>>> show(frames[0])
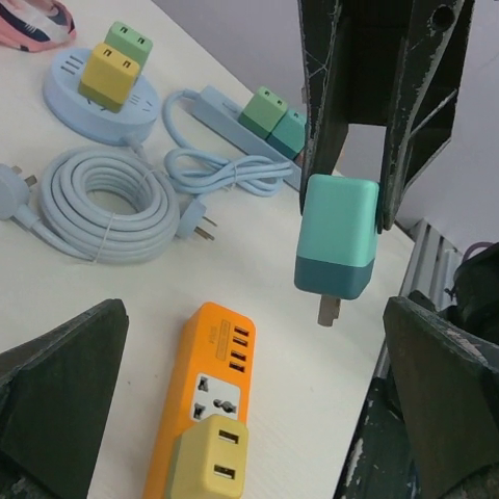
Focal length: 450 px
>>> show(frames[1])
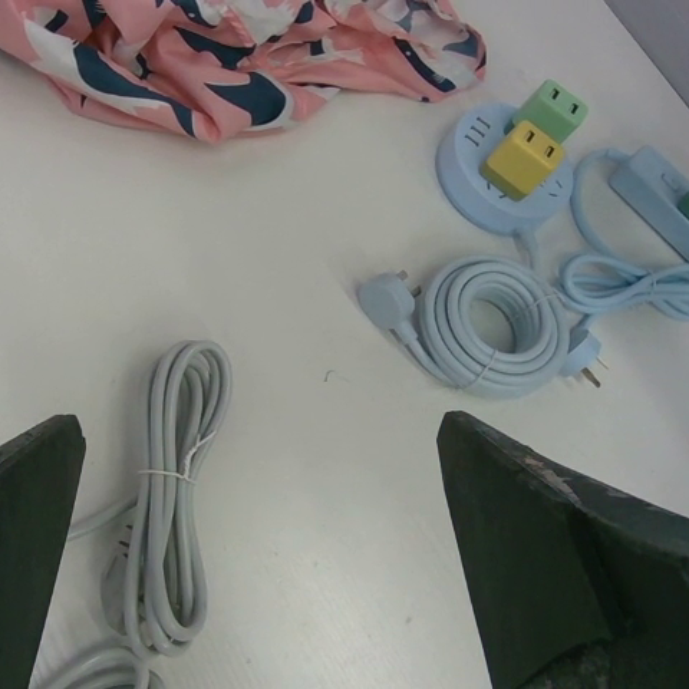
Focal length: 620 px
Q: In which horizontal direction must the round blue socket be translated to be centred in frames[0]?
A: right
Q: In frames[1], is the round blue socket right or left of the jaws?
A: right
